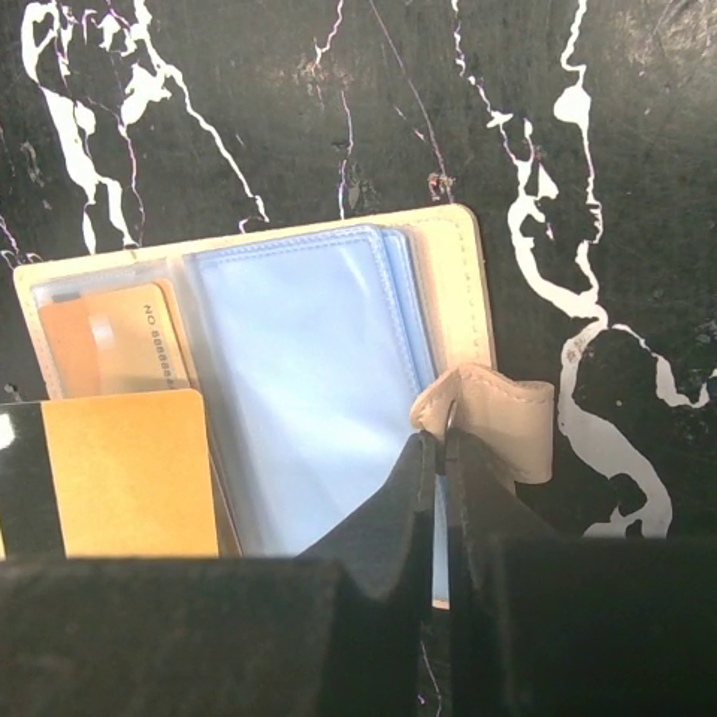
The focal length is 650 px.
Along the tool axis, the card holder at x=317, y=362 sits beyond the tool tip by 2 cm.
The lateral correction needed for the card holder at x=317, y=362 is to the left.
